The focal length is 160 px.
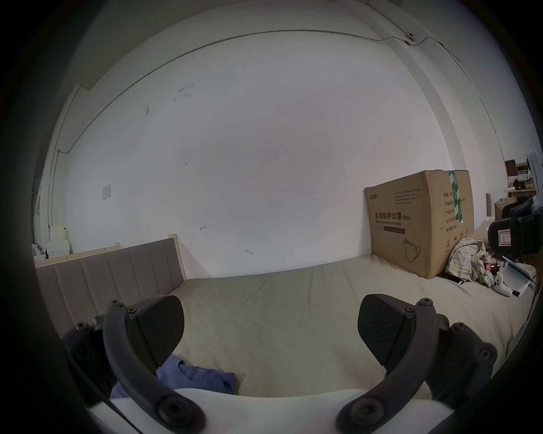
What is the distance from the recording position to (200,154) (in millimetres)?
1132

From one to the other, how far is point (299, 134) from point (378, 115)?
795 mm

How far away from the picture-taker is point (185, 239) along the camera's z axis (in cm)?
115.1

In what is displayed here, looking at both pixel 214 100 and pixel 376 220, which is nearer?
pixel 376 220

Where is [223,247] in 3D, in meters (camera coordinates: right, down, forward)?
(-0.358, 0.220, 1.135)

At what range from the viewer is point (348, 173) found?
42.09 inches

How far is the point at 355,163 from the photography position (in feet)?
3.484

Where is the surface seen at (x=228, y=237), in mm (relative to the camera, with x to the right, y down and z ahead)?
(-312, 145, 1132)

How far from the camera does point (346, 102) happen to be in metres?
1.045

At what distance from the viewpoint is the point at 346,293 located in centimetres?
61.5

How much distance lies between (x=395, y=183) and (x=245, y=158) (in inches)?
39.31

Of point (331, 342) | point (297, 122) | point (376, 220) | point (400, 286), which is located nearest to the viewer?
point (331, 342)

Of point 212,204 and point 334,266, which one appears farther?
point 212,204

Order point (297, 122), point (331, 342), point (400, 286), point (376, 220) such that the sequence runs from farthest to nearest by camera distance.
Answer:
point (297, 122) → point (376, 220) → point (400, 286) → point (331, 342)

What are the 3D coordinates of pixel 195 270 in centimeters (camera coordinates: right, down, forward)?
(-61.5, 42.9, 115.0)

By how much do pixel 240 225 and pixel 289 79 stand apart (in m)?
1.350

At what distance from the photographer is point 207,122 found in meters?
1.125

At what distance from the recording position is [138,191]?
3.840ft

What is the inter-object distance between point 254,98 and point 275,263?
1347mm

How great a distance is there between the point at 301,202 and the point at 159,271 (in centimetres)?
108.2

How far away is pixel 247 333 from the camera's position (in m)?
0.463

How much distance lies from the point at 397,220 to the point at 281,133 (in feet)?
3.224

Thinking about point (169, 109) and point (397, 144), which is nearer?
point (397, 144)
